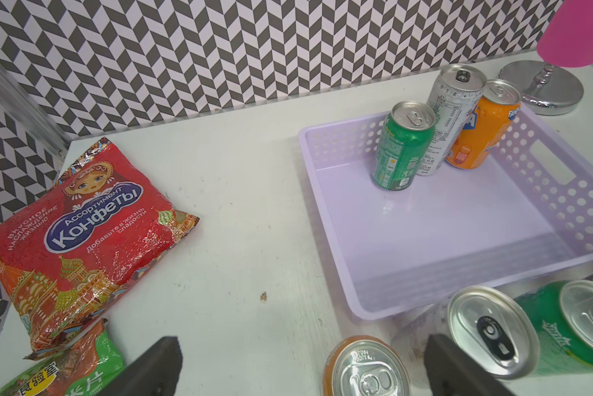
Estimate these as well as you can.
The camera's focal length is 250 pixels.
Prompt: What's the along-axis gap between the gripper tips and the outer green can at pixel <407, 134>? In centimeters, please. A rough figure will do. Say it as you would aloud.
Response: twenty-six centimetres

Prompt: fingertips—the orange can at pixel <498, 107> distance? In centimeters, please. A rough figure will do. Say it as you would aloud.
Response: forty centimetres

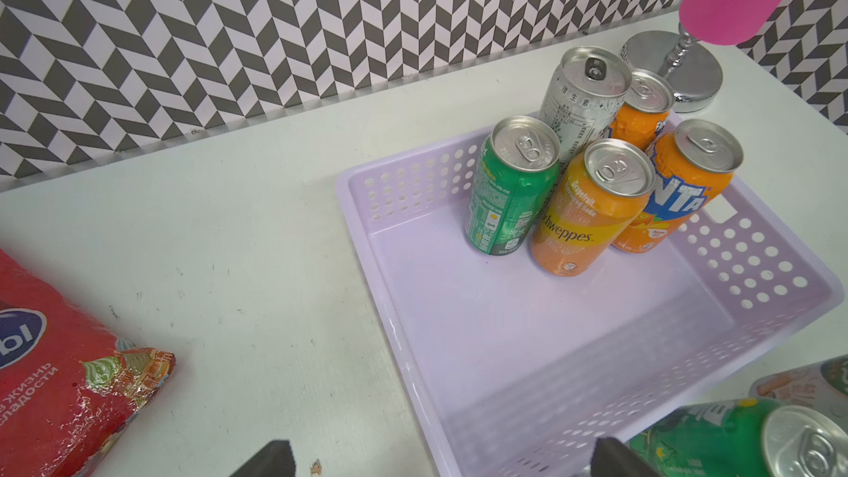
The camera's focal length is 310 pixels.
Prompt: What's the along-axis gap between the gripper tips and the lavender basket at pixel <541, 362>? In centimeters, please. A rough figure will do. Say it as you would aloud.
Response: sixteen centimetres

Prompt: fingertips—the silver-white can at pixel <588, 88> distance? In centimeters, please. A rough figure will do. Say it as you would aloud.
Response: twenty-five centimetres

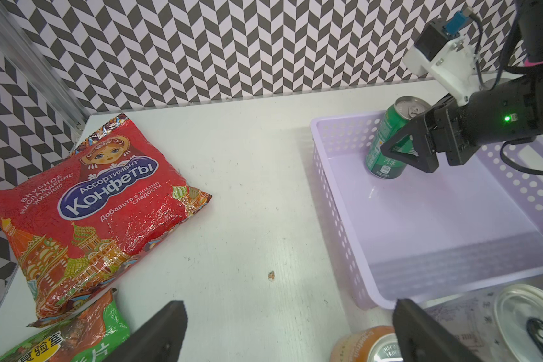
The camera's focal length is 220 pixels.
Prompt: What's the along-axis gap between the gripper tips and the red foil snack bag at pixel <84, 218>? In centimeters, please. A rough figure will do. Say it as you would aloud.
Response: eighteen centimetres

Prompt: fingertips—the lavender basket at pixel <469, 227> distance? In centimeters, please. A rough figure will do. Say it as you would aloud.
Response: thirty-seven centimetres

